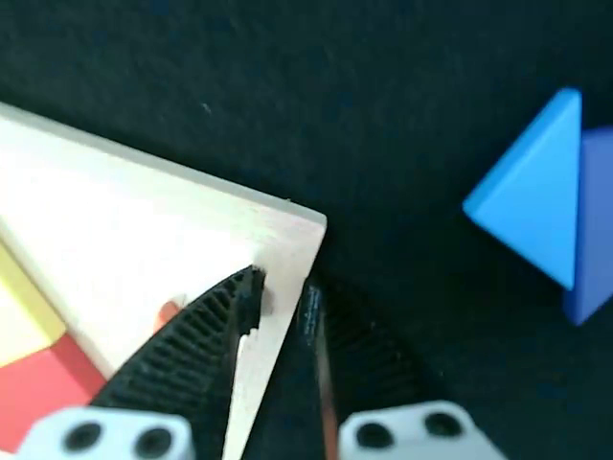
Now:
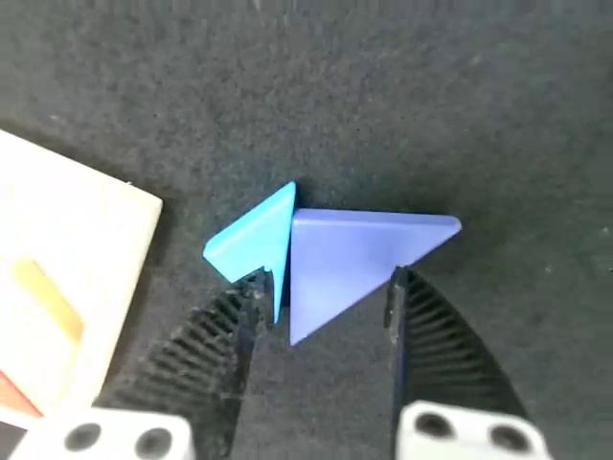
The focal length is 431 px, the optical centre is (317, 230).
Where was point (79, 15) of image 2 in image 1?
out of view
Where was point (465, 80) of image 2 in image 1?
out of view
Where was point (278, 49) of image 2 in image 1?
out of view
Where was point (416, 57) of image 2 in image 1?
out of view
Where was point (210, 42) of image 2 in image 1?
out of view
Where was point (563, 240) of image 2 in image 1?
out of view
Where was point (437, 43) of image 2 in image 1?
out of view
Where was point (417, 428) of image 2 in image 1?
on the gripper
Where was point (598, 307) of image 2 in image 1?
out of view
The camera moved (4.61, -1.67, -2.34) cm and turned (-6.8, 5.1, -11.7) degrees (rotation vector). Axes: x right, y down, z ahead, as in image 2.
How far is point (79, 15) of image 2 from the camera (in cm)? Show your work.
Match in image 1: out of view, so can't triangulate
Estimated depth ≈ 11.0 cm
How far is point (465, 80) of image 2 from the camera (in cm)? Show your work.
Match in image 1: out of view, so can't triangulate
Estimated depth ≈ 11.2 cm
